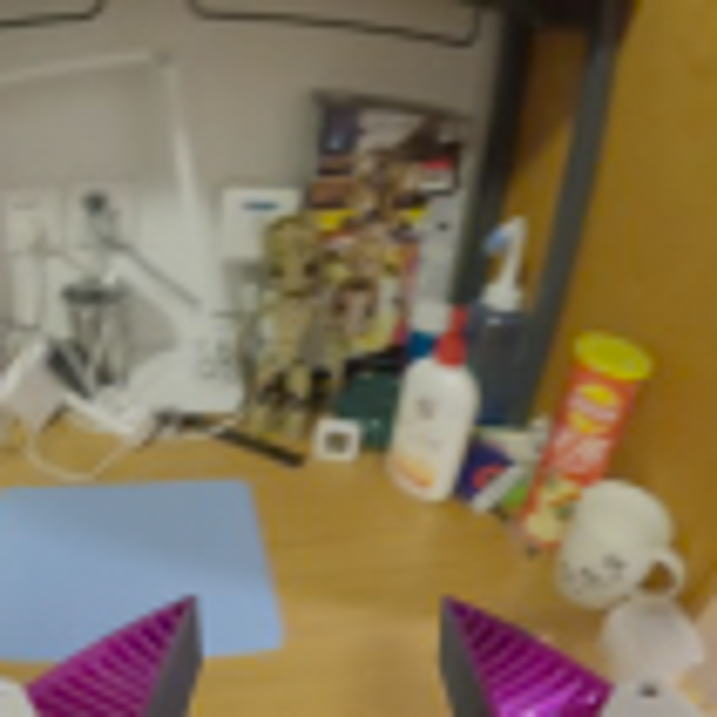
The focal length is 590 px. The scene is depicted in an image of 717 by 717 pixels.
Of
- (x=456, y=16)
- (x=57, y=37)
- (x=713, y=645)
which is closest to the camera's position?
(x=713, y=645)

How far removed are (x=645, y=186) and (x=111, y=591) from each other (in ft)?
2.017

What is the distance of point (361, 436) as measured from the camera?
0.669 m

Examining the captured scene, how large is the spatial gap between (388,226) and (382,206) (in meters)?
0.027

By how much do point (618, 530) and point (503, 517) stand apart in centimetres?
14.7

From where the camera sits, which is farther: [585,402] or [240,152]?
[240,152]

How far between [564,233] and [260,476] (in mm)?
420

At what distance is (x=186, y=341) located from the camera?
2.582ft

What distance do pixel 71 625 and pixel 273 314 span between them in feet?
1.343

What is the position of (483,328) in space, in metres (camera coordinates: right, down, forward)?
(0.144, -0.035, 0.669)

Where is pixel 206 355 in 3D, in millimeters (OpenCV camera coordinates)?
(-188, -5, 718)

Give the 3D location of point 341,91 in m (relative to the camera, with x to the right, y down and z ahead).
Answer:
(-0.016, -0.329, 0.676)

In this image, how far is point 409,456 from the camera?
606 mm

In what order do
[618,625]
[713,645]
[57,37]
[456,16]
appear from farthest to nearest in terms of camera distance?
1. [456,16]
2. [57,37]
3. [713,645]
4. [618,625]

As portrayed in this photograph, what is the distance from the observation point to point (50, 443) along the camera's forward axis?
1.984ft

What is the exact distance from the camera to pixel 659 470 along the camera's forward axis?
0.506 metres

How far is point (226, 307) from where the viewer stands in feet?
2.488

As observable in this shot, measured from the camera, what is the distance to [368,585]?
1.650 ft

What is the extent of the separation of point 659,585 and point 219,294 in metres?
0.614

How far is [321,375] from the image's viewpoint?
2.302 feet

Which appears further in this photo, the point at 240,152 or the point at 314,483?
the point at 240,152

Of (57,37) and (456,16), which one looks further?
(456,16)

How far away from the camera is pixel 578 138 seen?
561 mm
